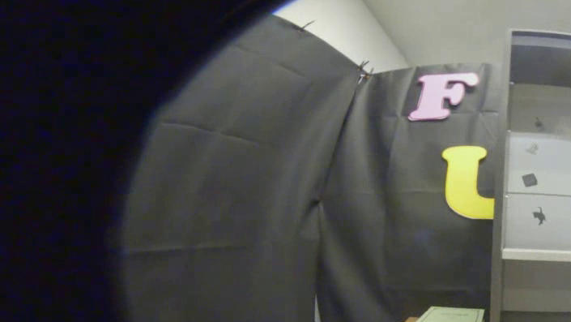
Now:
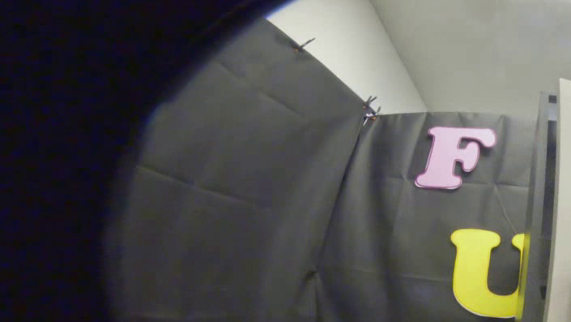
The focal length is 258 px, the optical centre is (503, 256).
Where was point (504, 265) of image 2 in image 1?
[491, 172]
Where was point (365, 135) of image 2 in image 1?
[362, 88]
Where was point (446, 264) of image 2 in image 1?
[439, 177]
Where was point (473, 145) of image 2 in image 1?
[459, 85]
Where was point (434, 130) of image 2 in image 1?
[423, 78]
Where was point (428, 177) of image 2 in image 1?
[420, 112]
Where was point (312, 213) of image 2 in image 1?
[316, 150]
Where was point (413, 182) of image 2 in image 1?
[407, 118]
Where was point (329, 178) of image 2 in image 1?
[330, 121]
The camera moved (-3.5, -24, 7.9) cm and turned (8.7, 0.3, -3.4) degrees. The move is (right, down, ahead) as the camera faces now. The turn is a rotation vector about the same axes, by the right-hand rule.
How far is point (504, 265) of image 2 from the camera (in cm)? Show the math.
Same point in image 1: (491, 172)
Lens distortion: too large to triangulate
Estimated depth ~ 88.2 cm
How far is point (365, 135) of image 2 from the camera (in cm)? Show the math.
Same point in image 1: (362, 88)
Lens distortion: too large to triangulate
Estimated depth ~ 98.2 cm
